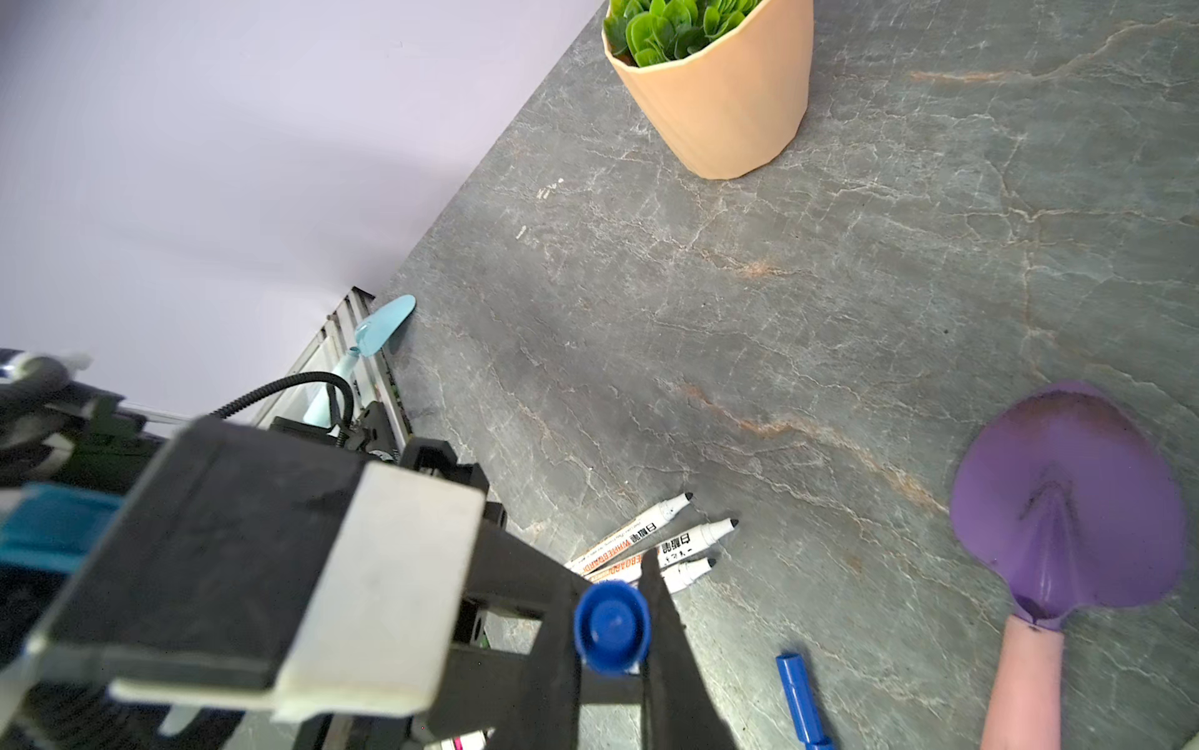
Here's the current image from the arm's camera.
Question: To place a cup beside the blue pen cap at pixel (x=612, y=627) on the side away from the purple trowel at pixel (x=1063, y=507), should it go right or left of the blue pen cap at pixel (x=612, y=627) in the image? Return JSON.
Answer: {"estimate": "left"}

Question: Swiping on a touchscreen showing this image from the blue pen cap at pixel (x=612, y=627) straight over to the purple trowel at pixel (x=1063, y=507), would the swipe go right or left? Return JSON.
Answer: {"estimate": "right"}

